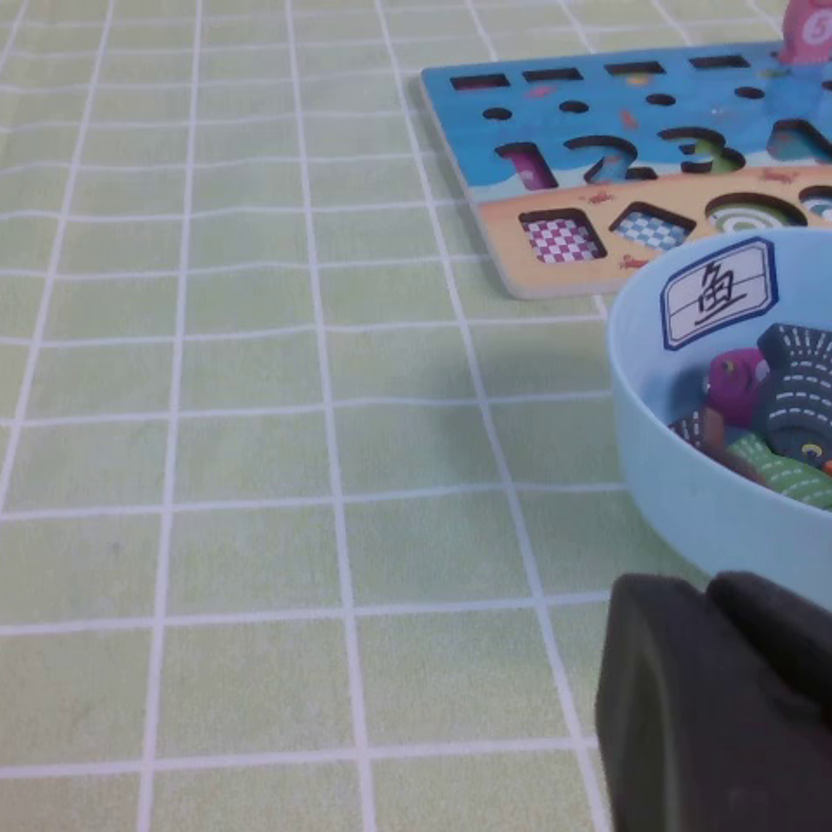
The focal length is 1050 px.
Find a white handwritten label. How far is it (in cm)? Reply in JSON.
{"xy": [728, 287], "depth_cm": 30.8}
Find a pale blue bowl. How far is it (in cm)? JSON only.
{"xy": [723, 521], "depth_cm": 24.2}
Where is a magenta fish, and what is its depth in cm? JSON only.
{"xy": [735, 374], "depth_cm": 30.5}
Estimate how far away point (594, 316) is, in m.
0.354
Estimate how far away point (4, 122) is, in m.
0.486
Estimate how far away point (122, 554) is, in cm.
28.5
